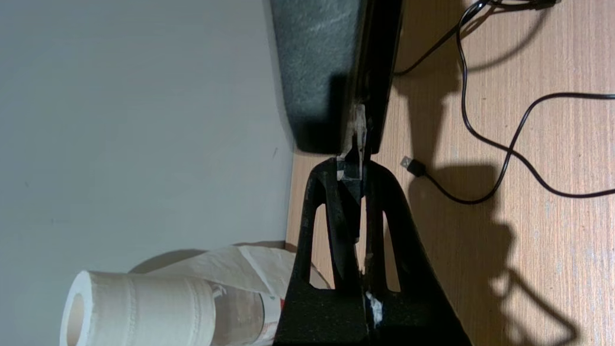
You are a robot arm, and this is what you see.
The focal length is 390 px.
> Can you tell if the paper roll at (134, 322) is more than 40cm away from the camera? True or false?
false
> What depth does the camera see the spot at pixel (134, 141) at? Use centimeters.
43.9cm
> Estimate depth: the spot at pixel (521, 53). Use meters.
0.356m
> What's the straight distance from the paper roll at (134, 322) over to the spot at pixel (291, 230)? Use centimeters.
28.8cm
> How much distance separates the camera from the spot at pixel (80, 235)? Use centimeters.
38.6cm
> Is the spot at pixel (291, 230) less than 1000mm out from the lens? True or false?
true
